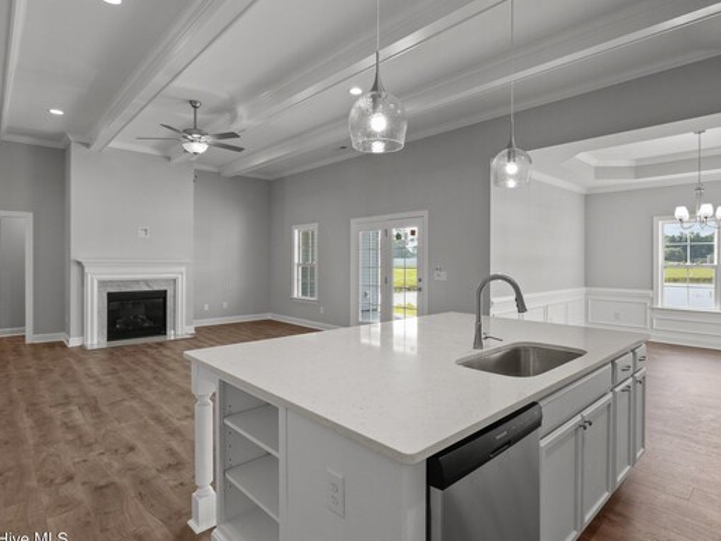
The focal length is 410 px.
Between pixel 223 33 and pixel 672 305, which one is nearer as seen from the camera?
pixel 223 33

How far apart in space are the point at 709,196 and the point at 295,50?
21.4ft

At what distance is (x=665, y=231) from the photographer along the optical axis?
21.6 ft

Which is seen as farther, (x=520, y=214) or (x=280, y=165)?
(x=280, y=165)

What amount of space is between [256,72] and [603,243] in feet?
20.9

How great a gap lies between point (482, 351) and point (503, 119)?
358cm

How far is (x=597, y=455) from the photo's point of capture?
1.92 m

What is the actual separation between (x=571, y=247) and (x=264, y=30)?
5.80m

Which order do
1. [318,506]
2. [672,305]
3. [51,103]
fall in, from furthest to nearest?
[672,305], [51,103], [318,506]

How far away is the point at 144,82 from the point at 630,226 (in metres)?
7.36

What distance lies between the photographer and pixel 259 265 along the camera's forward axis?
8.95 m

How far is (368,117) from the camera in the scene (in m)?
1.95

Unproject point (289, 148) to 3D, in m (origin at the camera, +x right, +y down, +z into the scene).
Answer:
(-1.07, -1.88, 6.46)

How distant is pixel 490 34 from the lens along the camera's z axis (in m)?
3.24

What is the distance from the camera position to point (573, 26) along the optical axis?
3.04 metres

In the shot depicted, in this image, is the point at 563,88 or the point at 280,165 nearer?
the point at 563,88

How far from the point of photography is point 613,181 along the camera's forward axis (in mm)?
6475

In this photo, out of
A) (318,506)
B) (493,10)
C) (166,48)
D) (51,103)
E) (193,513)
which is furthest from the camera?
(51,103)

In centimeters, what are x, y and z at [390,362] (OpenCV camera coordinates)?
(14, 41, 185)

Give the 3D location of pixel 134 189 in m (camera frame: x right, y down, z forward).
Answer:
(-3.62, -1.31, 6.97)

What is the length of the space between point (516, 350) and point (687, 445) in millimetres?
1855

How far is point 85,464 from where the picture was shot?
9.26ft

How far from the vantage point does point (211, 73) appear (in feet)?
13.9
